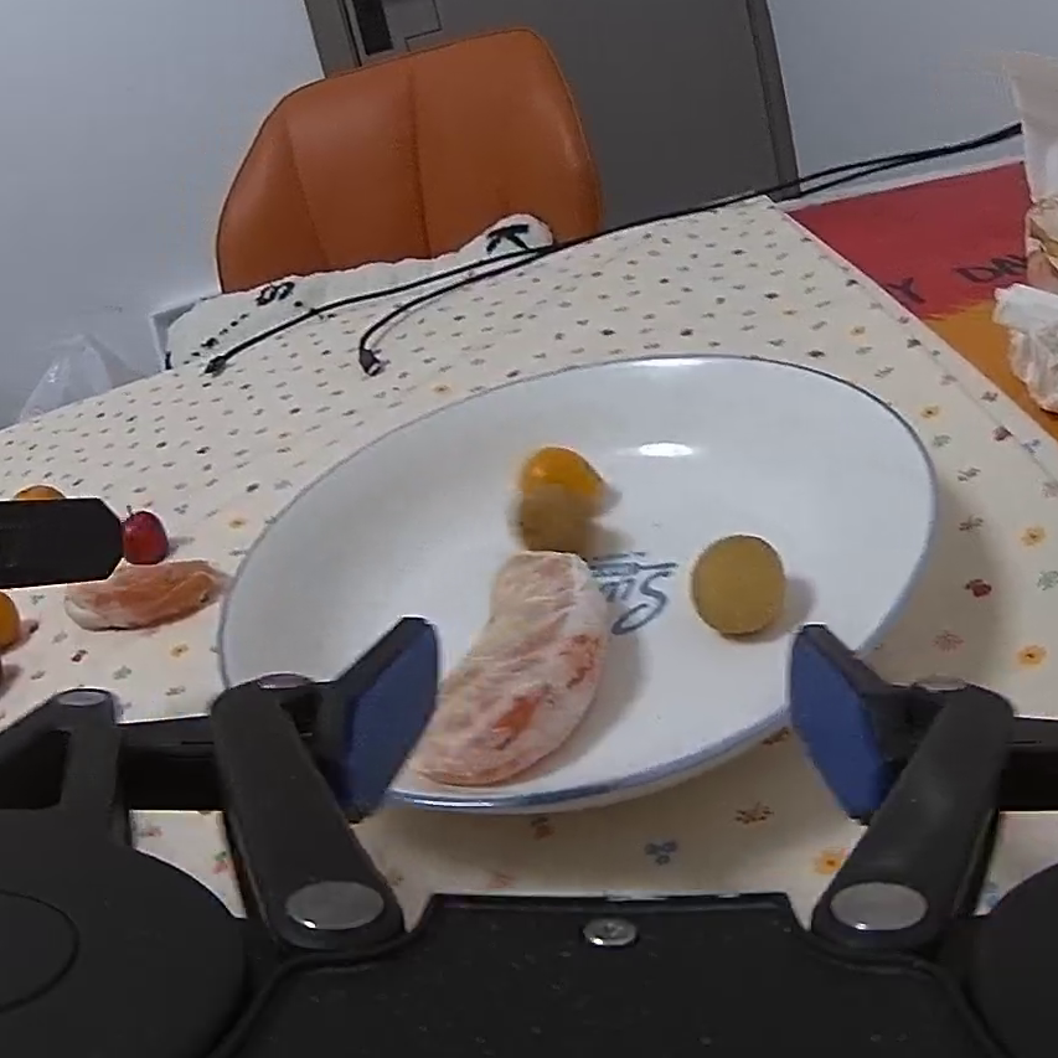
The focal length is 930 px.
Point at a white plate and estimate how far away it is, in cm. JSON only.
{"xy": [882, 468], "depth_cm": 25.7}
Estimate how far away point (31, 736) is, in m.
0.074
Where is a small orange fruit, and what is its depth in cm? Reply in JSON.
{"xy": [560, 470], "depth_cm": 30.5}
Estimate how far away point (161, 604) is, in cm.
32.1
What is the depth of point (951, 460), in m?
0.303
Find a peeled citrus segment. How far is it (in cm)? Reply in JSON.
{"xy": [522, 666], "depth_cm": 22.4}
